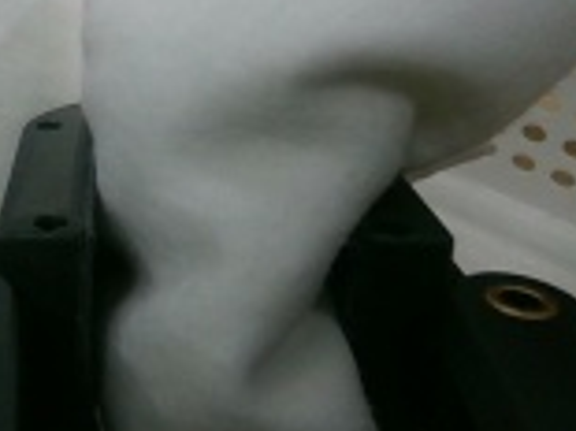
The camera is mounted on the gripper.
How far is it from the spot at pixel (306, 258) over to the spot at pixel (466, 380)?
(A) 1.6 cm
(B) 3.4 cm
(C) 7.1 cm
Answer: A
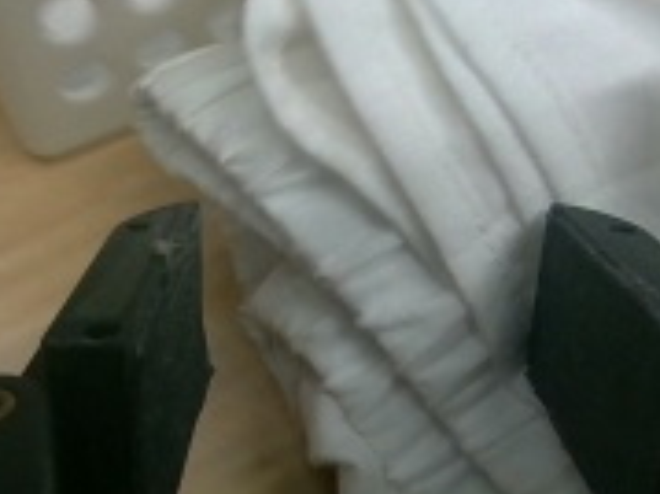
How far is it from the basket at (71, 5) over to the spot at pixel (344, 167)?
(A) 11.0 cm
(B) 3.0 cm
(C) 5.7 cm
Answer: C
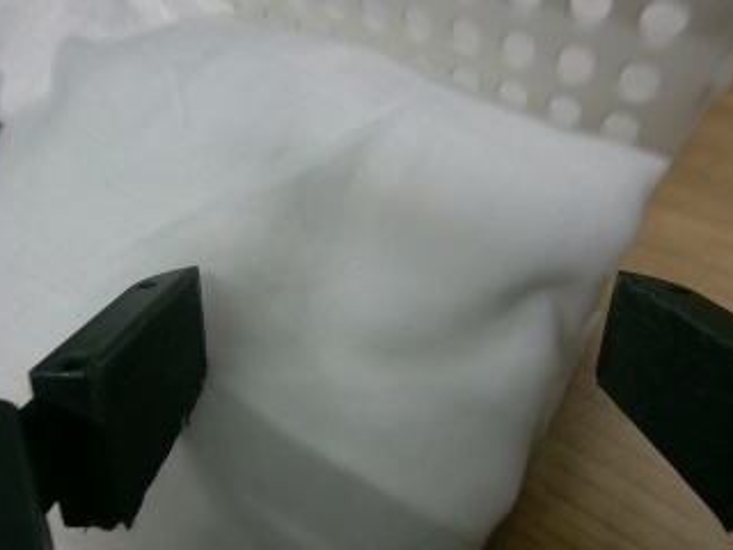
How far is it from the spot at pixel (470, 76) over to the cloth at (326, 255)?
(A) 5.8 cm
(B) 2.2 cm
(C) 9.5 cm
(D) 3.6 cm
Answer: A
